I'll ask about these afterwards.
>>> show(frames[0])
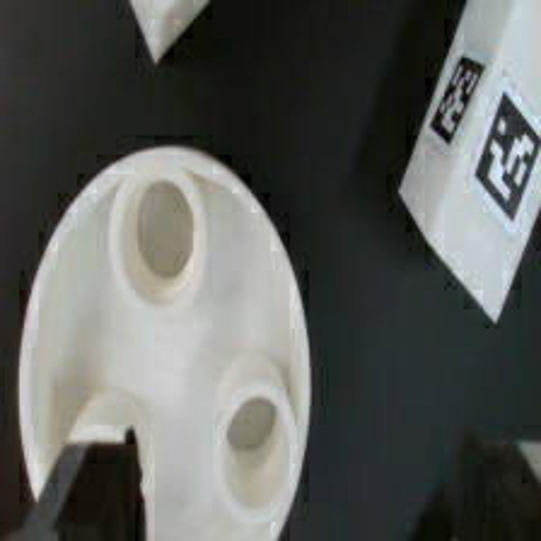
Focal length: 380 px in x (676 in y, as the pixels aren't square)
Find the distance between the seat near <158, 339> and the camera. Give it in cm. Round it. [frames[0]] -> 15 centimeters
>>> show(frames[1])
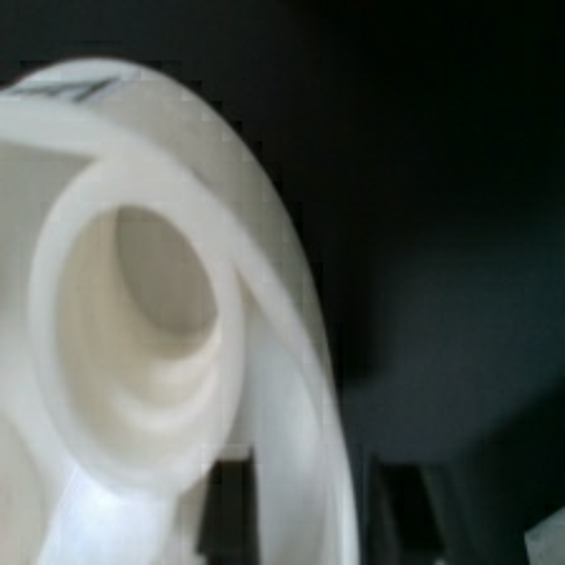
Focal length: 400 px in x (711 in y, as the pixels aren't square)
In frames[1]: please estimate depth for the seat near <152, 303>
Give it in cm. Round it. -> 9 centimeters
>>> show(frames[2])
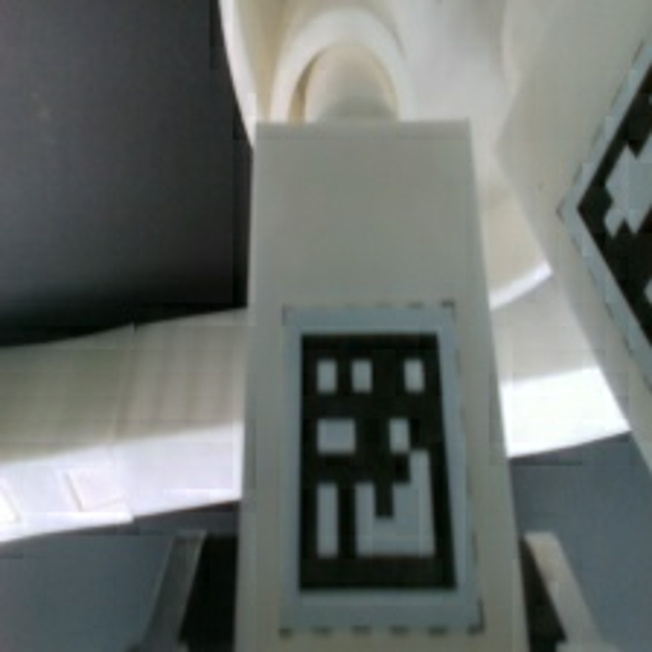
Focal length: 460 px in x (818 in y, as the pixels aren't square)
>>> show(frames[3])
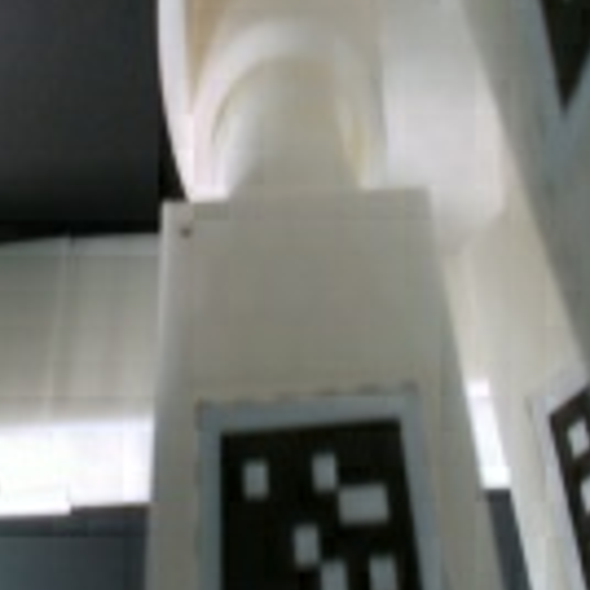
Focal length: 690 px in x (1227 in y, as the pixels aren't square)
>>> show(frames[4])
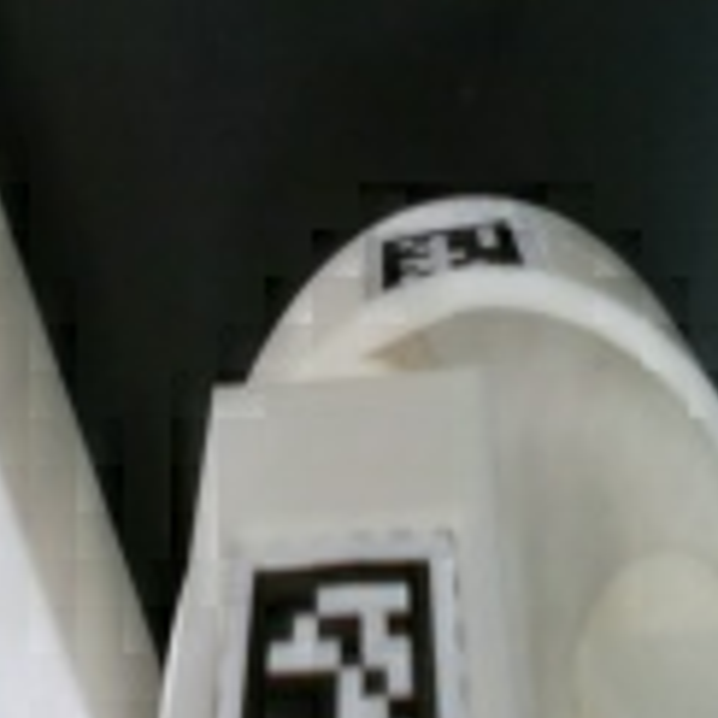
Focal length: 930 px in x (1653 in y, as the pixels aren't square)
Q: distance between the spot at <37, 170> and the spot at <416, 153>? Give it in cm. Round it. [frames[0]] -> 16 centimeters
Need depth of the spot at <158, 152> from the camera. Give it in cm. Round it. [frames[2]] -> 13 centimeters
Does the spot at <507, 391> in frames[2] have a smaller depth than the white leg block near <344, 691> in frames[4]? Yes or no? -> no
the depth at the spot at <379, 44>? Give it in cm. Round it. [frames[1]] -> 8 centimeters
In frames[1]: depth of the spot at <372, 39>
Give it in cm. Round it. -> 8 centimeters
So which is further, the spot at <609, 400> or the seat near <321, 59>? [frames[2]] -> the spot at <609, 400>
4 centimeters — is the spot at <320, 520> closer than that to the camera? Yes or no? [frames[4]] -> no
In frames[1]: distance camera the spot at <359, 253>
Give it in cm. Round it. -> 9 centimeters
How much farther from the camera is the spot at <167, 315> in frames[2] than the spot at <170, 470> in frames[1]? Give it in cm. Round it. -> 9 centimeters
